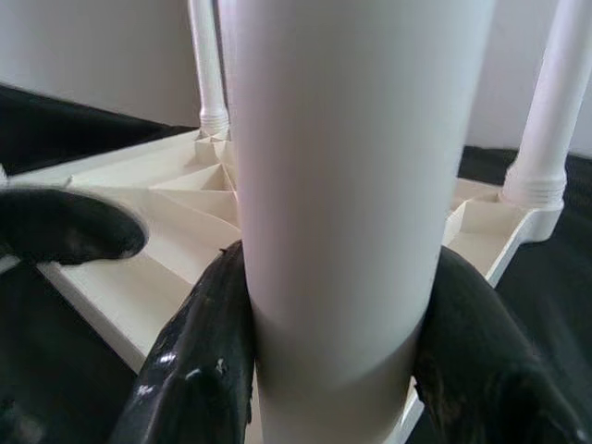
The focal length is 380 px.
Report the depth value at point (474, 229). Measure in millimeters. around 346 mm
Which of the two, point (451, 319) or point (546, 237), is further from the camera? point (546, 237)
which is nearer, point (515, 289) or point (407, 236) point (407, 236)
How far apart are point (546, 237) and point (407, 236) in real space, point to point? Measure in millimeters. around 355 mm
